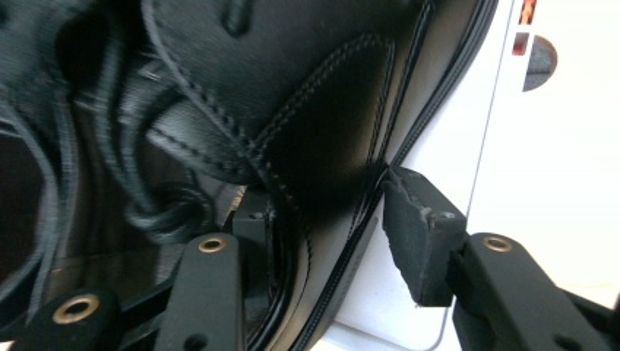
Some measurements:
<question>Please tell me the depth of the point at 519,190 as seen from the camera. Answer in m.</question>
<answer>About 0.271m</answer>
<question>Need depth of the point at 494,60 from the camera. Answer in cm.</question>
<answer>About 27.3cm</answer>
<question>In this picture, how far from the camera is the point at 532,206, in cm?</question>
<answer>About 26.7cm</answer>
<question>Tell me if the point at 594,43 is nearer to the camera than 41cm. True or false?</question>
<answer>True</answer>
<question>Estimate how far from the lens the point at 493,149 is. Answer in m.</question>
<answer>About 0.279m</answer>
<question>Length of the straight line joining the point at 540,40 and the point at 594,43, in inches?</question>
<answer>About 1.4in</answer>
